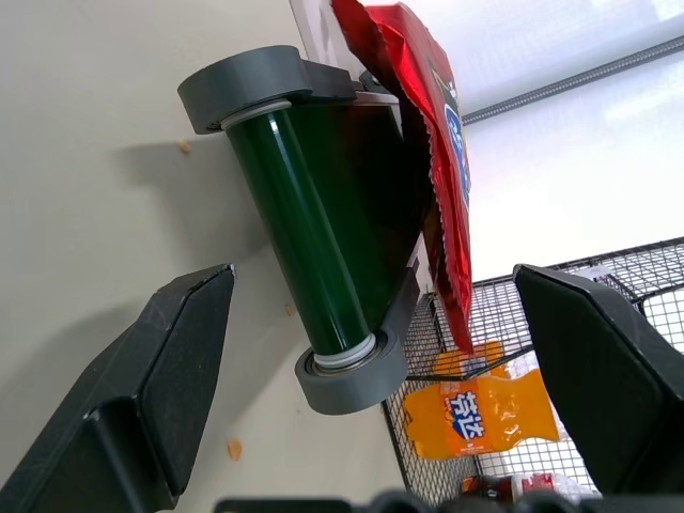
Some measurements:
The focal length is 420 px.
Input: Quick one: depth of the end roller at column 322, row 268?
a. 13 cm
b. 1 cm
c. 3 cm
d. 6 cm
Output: a
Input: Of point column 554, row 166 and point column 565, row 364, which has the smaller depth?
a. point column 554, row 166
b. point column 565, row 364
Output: b
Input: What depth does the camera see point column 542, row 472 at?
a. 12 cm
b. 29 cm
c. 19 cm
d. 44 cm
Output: d
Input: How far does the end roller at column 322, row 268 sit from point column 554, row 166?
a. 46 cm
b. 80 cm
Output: b
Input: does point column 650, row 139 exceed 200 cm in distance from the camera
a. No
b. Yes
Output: a
